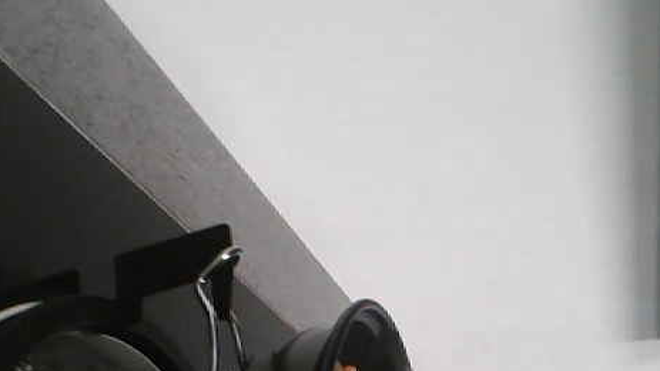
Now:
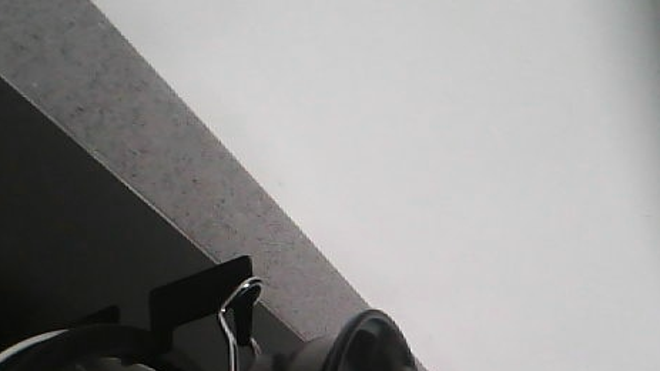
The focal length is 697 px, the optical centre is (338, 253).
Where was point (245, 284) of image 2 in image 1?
[225, 254]
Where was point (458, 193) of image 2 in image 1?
[414, 148]
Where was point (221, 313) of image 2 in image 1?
[199, 284]
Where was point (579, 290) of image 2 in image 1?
[517, 243]
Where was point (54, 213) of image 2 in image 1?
[13, 172]
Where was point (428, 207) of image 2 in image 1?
[383, 161]
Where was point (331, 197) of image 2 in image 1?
[286, 146]
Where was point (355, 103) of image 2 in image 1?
[321, 53]
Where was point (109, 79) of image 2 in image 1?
[61, 15]
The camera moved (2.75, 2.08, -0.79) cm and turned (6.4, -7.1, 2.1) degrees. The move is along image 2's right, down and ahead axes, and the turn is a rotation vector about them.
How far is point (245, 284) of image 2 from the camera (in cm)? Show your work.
Match in image 1: (225, 254)
Lens distortion: small
Corrected for the turn = (225, 254) rotated by (-6.4, 7.1, -2.1) degrees = (313, 334)
Disparity in x = 313 - 245 = 68 px
Pixels from centre = 313 - 338 = -25 px
Depth = (focal length * move right - pixels from centre * move ahead) / disparity = (697 * 2.75 - (-25) * (-0.79)) / 68 = (1916.75 - 19.75) / 68 = 1897 / 68 = 27.9 cm
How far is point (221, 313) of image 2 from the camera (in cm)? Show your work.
Match in image 1: (199, 284)
Lens distortion: small
Corrected for the turn = (199, 284) rotated by (-6.4, 7.1, -2.1) degrees = (289, 365)
Disparity in x = 289 - 221 = 68 px
Pixels from centre = 289 - 338 = -49 px
Depth = (focal length * move right - pixels from centre * move ahead) / disparity = (697 * 2.75 - (-49) * (-0.79)) / 68 = (1916.75 - 38.71) / 68 = 1878.04 / 68 = 27.6 cm
